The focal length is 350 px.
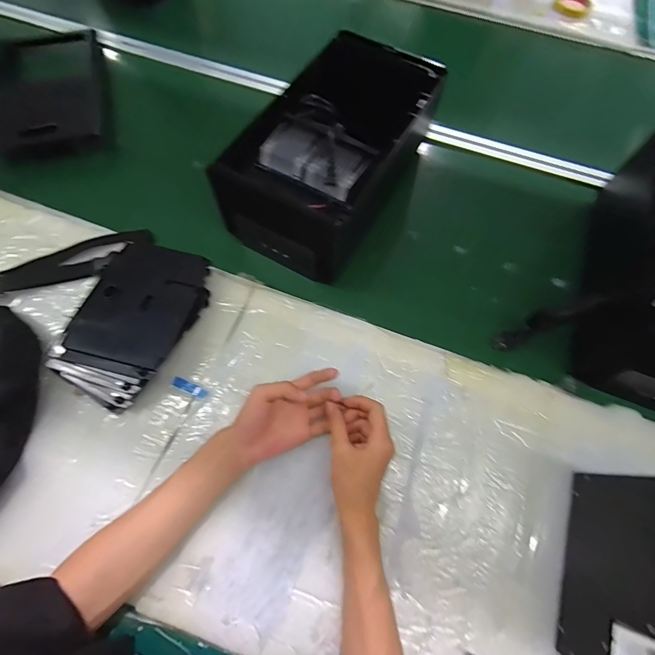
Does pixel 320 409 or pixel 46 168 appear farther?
pixel 46 168

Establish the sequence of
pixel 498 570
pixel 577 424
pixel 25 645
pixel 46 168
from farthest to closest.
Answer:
pixel 46 168
pixel 577 424
pixel 498 570
pixel 25 645

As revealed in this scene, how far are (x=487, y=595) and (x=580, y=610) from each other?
8.4 centimetres

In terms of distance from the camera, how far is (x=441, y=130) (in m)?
0.628

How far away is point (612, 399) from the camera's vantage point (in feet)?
1.547

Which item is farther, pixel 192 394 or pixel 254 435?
pixel 192 394

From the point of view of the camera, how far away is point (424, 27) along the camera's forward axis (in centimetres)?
83.7

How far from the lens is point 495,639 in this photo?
0.363m

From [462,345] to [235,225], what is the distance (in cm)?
38.3

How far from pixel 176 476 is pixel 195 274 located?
256 mm

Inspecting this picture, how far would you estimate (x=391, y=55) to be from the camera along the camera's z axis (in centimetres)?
56.0

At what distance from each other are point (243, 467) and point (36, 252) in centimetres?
44.8

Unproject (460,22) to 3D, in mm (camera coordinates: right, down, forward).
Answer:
(318, -729, 836)

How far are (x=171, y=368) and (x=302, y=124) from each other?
38.0 cm

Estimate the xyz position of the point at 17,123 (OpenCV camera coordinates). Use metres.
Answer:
(-0.513, -0.339, 0.579)

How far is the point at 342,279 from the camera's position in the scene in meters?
0.581

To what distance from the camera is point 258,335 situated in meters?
0.481

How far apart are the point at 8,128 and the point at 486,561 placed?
3.071ft

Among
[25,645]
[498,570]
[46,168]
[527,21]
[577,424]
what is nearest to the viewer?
[25,645]

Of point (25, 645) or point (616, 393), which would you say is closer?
point (25, 645)

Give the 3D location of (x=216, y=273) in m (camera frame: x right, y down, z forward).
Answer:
(-0.163, -0.079, 0.514)

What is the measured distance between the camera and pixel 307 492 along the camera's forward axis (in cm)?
40.7

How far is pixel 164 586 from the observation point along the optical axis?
1.233ft
